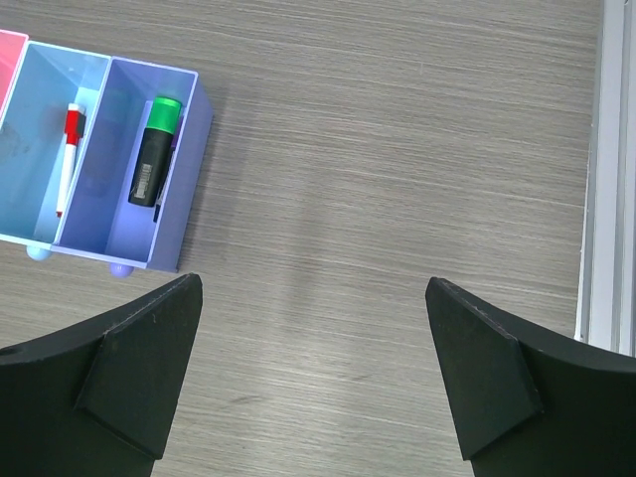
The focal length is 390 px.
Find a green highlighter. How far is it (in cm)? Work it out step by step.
Pixel: (153, 159)
Edges: (142, 205), (168, 99)
Size in the image = √((168 − 142)² + (205 − 99)²) = 109 px
Physical size ≈ 10.5 cm
Distance = focal length × physical size / size in the image = 390 × 10.5 / 109 = 37.6 cm
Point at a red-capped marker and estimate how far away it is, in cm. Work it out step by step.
Pixel: (76, 116)
Edges: (59, 217), (78, 105)
Size in the image = √((78 − 59)² + (217 − 105)²) = 114 px
Physical size ≈ 11.0 cm
Distance = focal length × physical size / size in the image = 390 × 11.0 / 114 = 37.6 cm
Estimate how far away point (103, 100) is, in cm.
31.8
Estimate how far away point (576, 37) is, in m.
0.402
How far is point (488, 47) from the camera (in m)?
0.401
